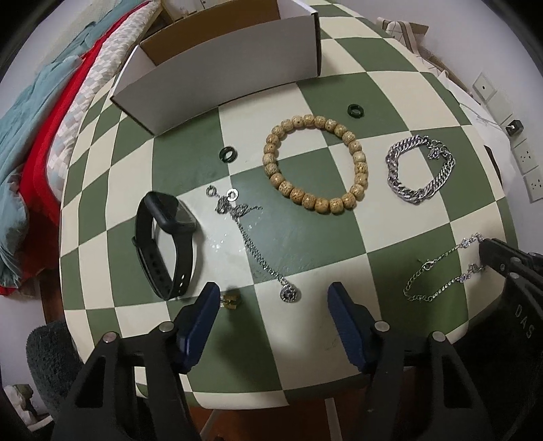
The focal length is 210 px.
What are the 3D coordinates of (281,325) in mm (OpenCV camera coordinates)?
(5, 61, 125)

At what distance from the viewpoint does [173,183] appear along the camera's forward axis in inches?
6.22

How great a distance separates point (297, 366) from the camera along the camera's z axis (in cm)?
11.7

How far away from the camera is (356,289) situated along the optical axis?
0.120 m

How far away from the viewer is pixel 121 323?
14.7 centimetres

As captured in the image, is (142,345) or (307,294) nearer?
(142,345)

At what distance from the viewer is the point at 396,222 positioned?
12.2 cm

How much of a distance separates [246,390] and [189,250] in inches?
4.37

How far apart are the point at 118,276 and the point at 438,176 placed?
28.8 centimetres

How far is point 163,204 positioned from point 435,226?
19.0cm

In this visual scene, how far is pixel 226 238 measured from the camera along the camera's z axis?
0.463 feet

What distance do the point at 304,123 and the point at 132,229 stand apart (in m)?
0.173

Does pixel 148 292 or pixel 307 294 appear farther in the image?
pixel 148 292

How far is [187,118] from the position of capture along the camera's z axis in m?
0.168

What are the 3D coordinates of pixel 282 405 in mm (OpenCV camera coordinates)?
(7, 128, 112)

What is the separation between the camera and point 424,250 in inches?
4.53

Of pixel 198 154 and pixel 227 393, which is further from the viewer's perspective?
pixel 198 154

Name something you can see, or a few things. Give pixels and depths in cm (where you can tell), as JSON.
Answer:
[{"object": "wooden bead bracelet", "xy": [314, 163]}, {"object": "heavy silver chain", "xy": [421, 170]}, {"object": "green-and-cream checkered table", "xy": [305, 244], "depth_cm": 13.1}, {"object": "black watch", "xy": [166, 237]}, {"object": "open white cardboard box", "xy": [217, 78], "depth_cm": 13.5}, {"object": "silver pendant necklace", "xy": [258, 251]}]
